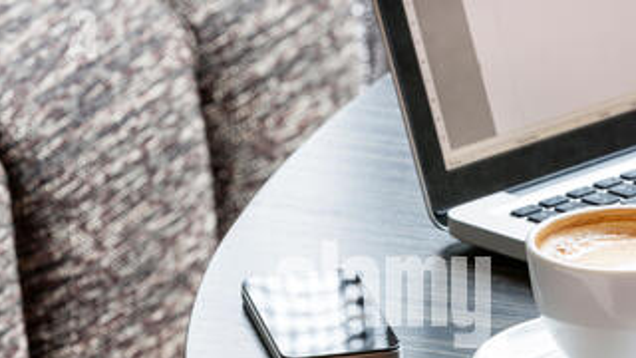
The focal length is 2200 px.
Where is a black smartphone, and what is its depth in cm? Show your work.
Position in the image: (318, 323)
Opposite edges: (243, 297), (398, 349)
Apparent size = √((398 − 243)² + (349 − 297)²) = 163 px
Physical size ≈ 8.4 cm
Distance = focal length × physical size / apparent size = 2200 × 8.4 / 163 = 113.4 cm
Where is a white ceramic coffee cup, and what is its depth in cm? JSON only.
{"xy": [629, 303], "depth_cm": 101.2}
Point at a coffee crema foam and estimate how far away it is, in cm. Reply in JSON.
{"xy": [627, 243], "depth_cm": 107.5}
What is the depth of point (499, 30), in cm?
126.5
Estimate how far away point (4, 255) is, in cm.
160.4
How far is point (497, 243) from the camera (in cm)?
122.1
